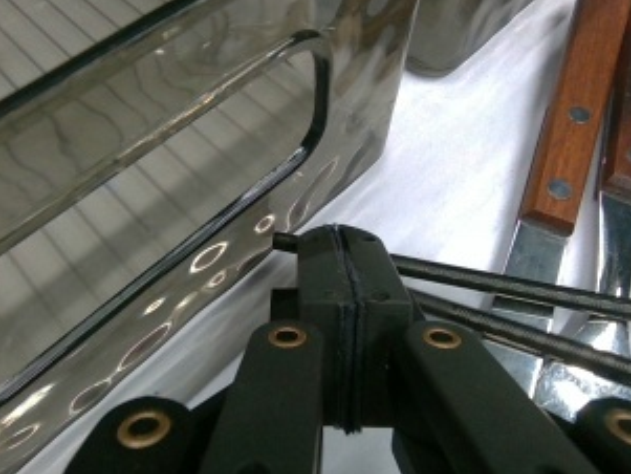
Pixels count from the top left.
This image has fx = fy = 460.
camera to the black chopstick seen at (562, 292) distance pls
(Unit: inches) Leave out the unit.
4.5
camera to the surface at (430, 93) distance pls
(Unit: inches) Leave out the unit.
5.9
camera to the surface at (365, 114) distance pls
(Unit: inches) Leave out the unit.
4.3
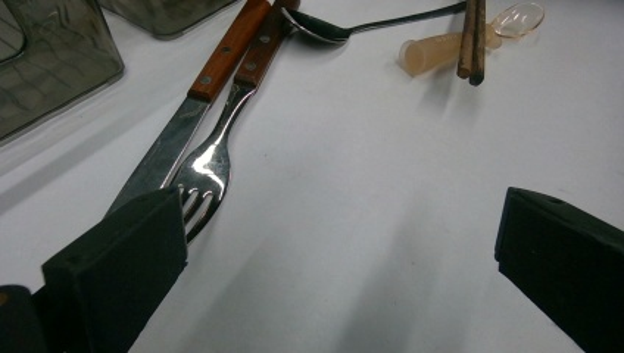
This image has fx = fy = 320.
camera to the fork seen at (209, 165) distance pls
(Unit: inches) Leave out the unit.
5.7
camera to the surface at (267, 231) distance pls
(Unit: inches) Leave out the unit.
5.3
camera to the surface at (237, 264) distance pls
(Unit: inches) Leave out the unit.
4.9
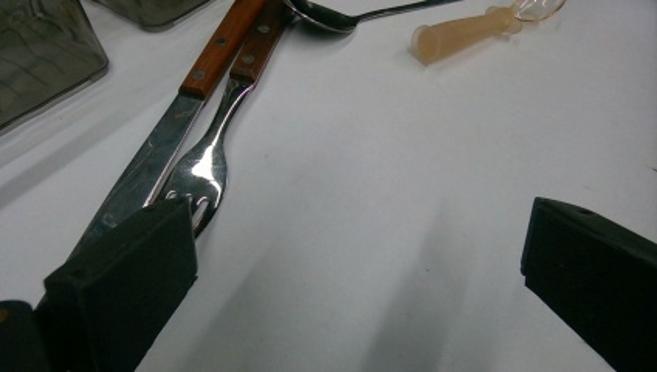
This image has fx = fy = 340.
camera to the surface at (208, 284) distance pls
(Unit: inches) Leave out the unit.
4.6
camera to the fork seen at (202, 165) distance pls
(Unit: inches) Leave out the unit.
5.5
camera to the metal spoon seen at (330, 17) distance pls
(Unit: inches) Leave out the unit.
7.7
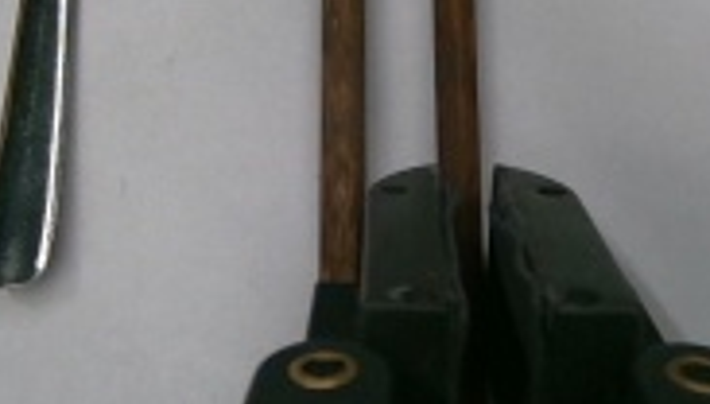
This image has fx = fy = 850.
camera to the surface at (622, 79) distance pls
(Unit: inches) Leave out the unit.
4.7
camera to the surface at (164, 355) distance pls
(Unit: inches) Leave out the unit.
4.3
camera to the surface at (591, 95) distance pls
(Unit: inches) Leave out the unit.
4.7
